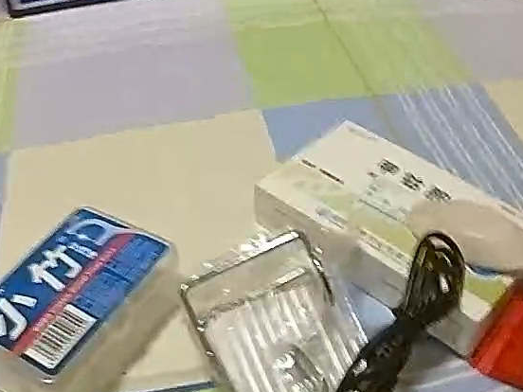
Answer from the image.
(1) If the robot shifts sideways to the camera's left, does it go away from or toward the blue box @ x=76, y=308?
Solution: Toward
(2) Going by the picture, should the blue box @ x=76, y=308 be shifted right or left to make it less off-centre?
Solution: Right
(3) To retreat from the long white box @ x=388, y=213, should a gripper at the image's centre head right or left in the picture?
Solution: Left
